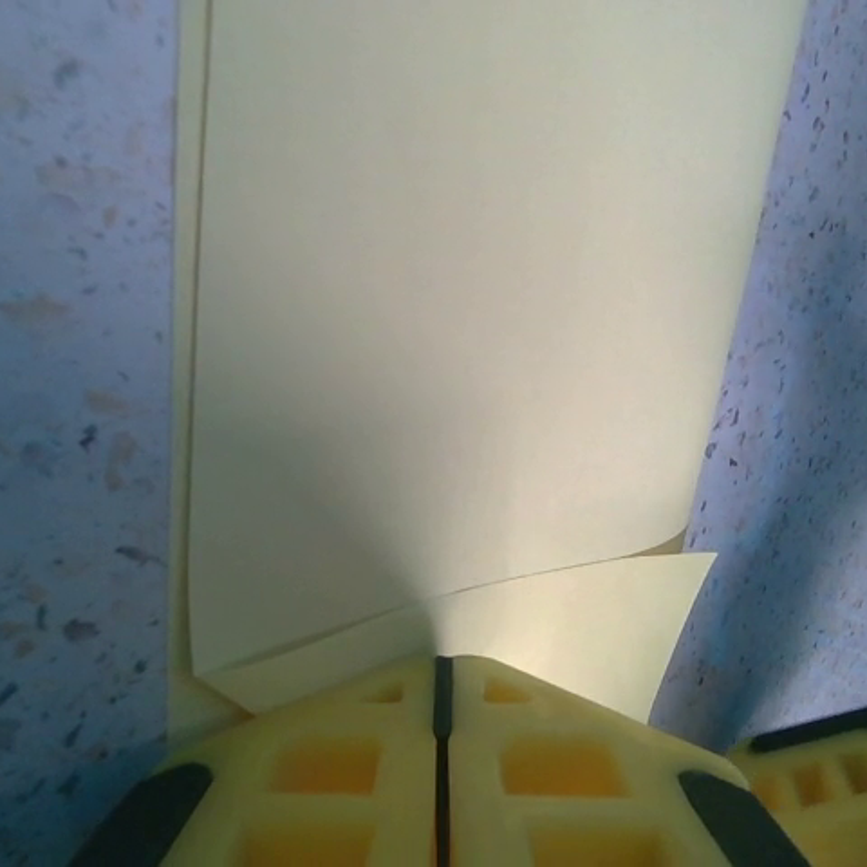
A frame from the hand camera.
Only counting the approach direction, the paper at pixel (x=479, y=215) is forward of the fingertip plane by 1.4 centimetres.
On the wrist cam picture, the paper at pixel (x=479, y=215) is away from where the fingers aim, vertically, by 5.9 centimetres up.
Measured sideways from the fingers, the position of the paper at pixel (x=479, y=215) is 0.4 centimetres to the right.
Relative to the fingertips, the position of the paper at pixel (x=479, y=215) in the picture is higher.
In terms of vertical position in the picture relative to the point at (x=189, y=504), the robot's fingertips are further down.
